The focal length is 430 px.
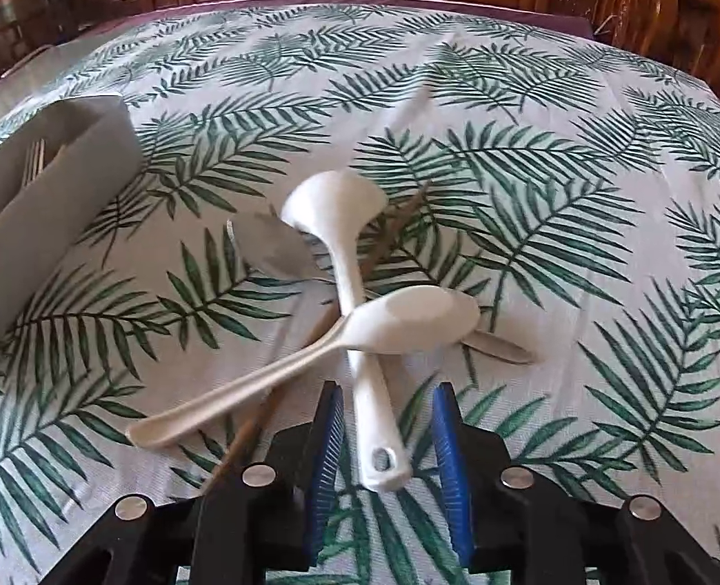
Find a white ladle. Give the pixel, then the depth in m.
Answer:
(345, 239), 0.186 m

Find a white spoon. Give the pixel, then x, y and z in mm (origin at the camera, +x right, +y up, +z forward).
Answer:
(382, 325), at (8, -12, 157)

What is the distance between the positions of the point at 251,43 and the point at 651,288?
47.7 centimetres

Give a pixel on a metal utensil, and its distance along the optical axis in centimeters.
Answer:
[279, 247], 19.4 centimeters

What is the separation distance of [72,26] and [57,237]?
6.288 feet

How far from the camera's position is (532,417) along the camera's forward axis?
148mm

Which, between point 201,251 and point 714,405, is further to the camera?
point 201,251

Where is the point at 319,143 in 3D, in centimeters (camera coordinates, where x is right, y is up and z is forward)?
(-2.8, 9.9, 27.0)

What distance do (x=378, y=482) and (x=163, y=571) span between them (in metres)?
0.078

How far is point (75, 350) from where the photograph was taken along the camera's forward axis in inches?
6.99

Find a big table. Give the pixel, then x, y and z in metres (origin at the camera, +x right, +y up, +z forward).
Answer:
(630, 116), at (0.237, 0.157, 0.297)

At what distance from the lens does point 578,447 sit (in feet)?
0.453

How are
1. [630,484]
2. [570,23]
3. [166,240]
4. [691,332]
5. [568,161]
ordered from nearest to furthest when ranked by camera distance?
1. [630,484]
2. [691,332]
3. [166,240]
4. [568,161]
5. [570,23]

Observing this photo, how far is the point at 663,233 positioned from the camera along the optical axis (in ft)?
0.675

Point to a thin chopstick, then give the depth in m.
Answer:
(251, 426), 0.151 m

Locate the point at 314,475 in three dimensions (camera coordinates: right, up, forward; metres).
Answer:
(-0.010, -0.038, 0.083)

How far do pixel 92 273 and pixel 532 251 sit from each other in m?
0.242

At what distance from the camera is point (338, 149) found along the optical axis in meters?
0.264

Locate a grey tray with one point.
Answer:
(10,239)

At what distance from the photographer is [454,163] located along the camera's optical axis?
0.248m

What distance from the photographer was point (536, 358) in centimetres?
16.4

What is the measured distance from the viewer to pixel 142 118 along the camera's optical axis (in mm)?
328

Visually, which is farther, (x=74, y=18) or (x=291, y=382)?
(x=74, y=18)
